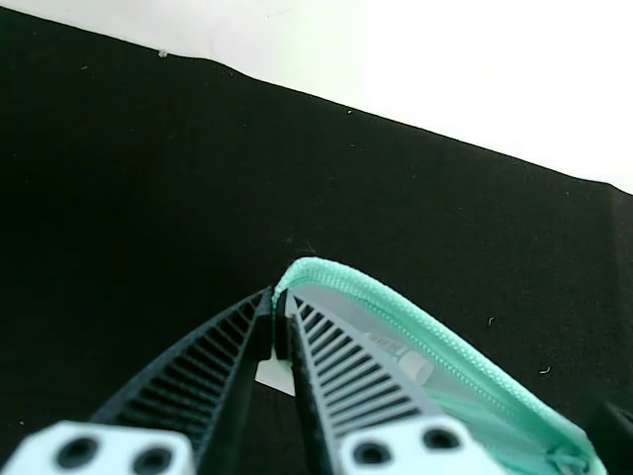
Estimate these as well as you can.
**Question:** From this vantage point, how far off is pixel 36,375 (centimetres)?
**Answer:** About 22.9 cm.

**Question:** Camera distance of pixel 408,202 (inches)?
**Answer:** About 11.1 in.

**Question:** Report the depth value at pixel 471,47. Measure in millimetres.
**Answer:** About 339 mm.

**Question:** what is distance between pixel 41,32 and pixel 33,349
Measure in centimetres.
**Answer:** About 19.7 cm.

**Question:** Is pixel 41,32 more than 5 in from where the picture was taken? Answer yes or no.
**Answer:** Yes.

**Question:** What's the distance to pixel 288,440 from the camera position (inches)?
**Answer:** About 9.2 in.

